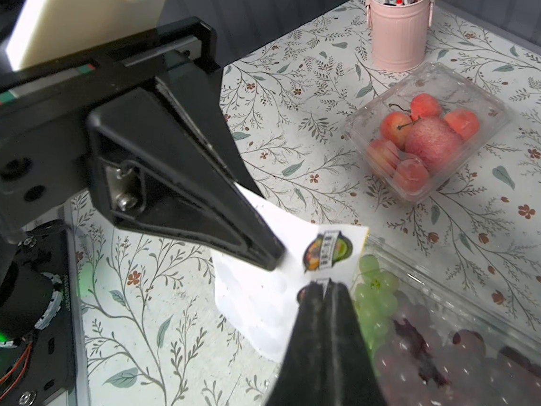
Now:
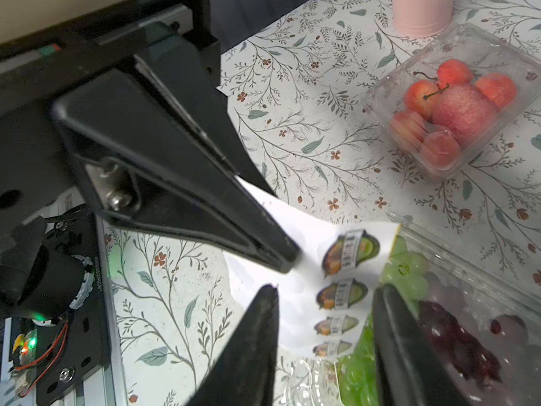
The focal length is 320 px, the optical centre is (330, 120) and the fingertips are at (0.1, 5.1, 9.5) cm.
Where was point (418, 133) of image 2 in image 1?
[392, 160]
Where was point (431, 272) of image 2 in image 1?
[401, 291]
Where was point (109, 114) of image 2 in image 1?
[134, 124]
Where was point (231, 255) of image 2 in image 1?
[222, 256]
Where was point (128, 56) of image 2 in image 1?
[151, 77]
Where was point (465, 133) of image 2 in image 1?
[433, 162]
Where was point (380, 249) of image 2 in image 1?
[353, 251]
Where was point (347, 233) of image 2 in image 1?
[326, 232]
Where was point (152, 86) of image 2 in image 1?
[169, 103]
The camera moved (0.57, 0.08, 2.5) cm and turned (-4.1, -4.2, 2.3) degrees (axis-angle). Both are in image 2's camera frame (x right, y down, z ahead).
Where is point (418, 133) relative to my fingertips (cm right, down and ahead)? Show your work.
Match in image 1: (392, 160)
Lens distortion: small
Without the rotation = (392, 160) rotated by (4.1, 4.2, -2.3) degrees = (417, 134)
Parallax in x = 417 - 418 = -1 px, too small to triangulate
Depth by eye ≈ 32.2 cm
Right of the camera = (x - centre x) * depth / focal length = (418 - 330) * 32.2 / 320 = 8.9 cm
Down from the camera = (y - centre y) * depth / focal length = (133 - 120) * 32.2 / 320 = 1.3 cm
From the fingertips = (right, down, depth) - fingertips = (8.9, 1.3, 32.2) - (0.1, 5.1, 9.5) = (8.8, -3.8, 22.7) cm
Would closing now pinch that exact spot? no
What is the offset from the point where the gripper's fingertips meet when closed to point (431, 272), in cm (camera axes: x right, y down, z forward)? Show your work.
Match in image 1: (401, 291)
Lens distortion: small, but non-square pixels can throw off triangulation
Depth by eye ≈ 27.0 cm
Right of the camera ≈ 8.6 cm
Down from the camera ≈ 12.0 cm
From the fingertips = (right, down, depth) - fingertips = (8.6, 12.0, 27.0) - (0.1, 5.1, 9.5) = (8.5, 6.9, 17.5) cm
Would closing now pinch that exact spot? no
